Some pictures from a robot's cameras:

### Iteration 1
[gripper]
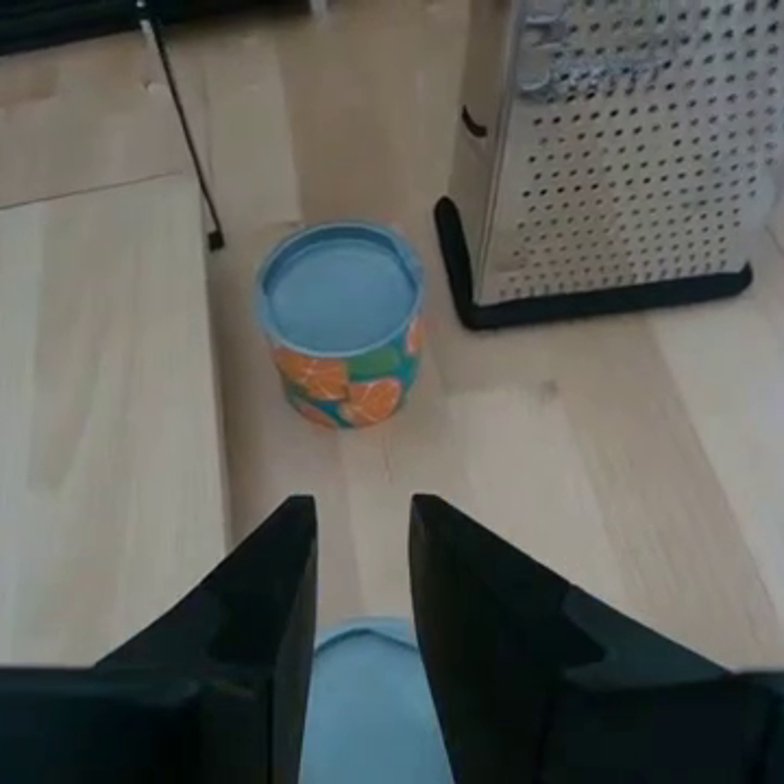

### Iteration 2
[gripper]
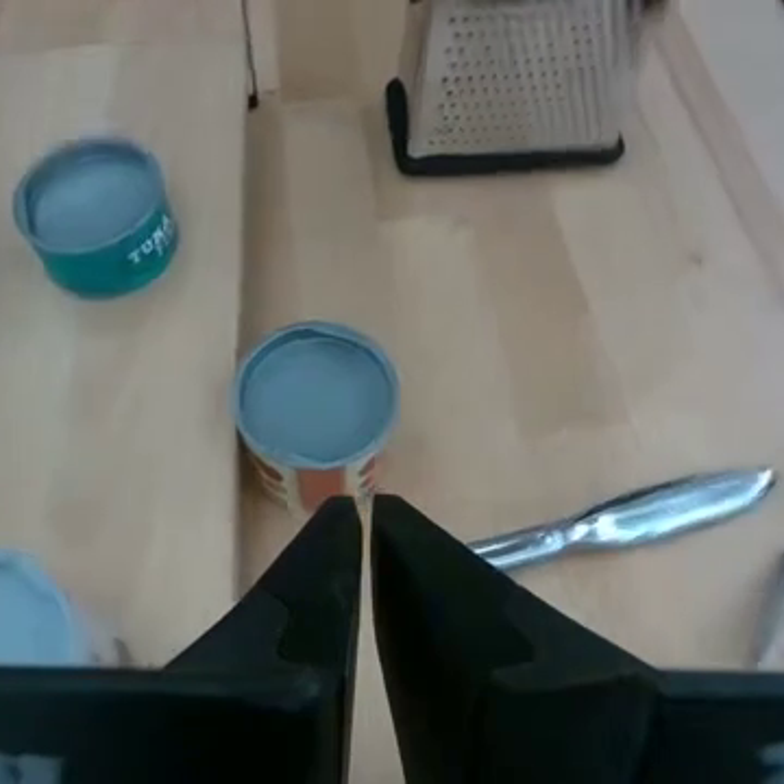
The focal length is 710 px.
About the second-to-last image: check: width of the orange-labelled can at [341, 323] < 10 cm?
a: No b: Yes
b
